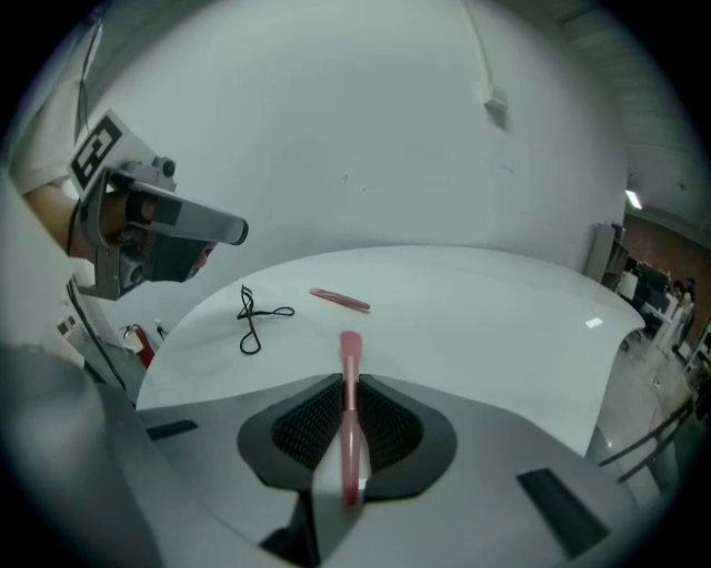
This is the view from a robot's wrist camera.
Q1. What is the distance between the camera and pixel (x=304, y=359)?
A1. The depth is 14.5 cm.

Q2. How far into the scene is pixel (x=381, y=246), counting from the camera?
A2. Somewhere near 51.5 cm.

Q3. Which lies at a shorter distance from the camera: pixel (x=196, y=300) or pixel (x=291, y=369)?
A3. Pixel (x=291, y=369) is closest.

